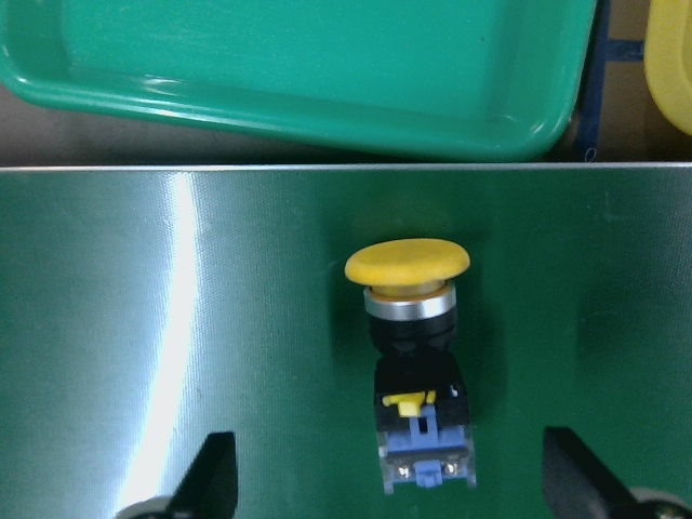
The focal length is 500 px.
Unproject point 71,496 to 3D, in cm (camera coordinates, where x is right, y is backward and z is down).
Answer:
(-11.2, -20.3, 9.7)

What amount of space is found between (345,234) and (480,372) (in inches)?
2.77

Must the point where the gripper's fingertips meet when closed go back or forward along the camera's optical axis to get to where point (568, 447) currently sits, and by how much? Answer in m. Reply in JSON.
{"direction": "back", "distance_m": 0.029}

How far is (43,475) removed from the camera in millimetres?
202

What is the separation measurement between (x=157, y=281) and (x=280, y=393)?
0.061 metres

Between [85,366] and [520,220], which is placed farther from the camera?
[85,366]

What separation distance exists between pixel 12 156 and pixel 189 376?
0.509 feet

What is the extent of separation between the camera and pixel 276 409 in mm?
191

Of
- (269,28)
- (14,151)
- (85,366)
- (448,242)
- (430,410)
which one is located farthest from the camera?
(14,151)

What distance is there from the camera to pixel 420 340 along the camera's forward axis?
15.6cm

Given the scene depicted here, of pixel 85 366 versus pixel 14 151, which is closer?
pixel 85 366

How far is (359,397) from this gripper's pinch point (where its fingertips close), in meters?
0.029

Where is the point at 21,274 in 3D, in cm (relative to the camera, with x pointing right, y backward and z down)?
(-12.1, -18.6, 0.5)

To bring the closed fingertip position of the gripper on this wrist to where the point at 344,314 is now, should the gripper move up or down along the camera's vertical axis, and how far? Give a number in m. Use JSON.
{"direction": "up", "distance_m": 0.038}

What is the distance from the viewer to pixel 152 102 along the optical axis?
0.704 ft

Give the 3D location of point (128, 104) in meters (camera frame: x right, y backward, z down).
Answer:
(-0.094, -0.215, -0.066)

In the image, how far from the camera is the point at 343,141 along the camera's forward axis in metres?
0.214

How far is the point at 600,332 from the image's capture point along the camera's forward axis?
177 millimetres

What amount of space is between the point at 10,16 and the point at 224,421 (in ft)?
0.636

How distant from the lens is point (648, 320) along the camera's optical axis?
0.575 feet

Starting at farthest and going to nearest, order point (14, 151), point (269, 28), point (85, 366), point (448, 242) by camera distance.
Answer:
point (14, 151)
point (269, 28)
point (85, 366)
point (448, 242)

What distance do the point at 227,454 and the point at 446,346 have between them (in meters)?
0.073

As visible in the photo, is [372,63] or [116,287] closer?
[116,287]

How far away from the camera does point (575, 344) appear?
17.8 cm

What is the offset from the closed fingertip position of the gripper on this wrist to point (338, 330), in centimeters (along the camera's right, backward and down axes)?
(-1.5, -2.3, -3.2)

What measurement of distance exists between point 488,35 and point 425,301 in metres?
0.137

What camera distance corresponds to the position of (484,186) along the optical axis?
0.170 meters
